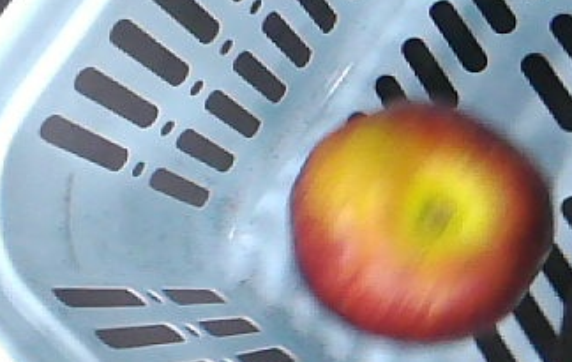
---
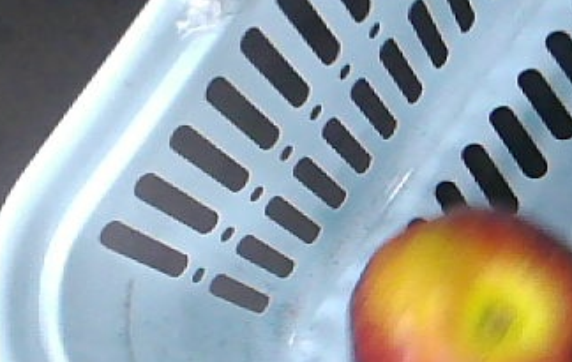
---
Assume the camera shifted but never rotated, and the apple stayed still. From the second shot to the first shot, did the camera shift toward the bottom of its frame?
Yes.
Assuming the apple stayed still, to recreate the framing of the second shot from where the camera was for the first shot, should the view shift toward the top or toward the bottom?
Toward the top.
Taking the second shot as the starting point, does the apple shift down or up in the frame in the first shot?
Up.
